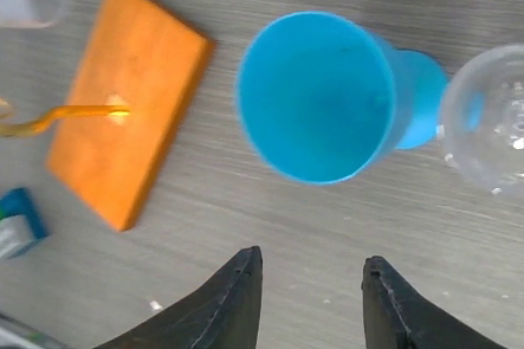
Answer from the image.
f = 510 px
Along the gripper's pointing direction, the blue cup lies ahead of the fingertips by 7.4 in.
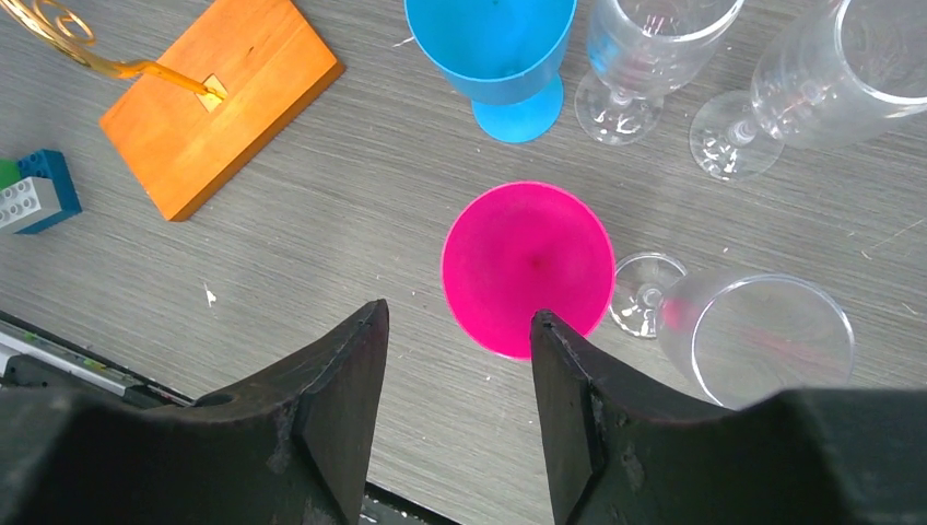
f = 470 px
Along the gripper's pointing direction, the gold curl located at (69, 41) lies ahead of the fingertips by 7.4 in.
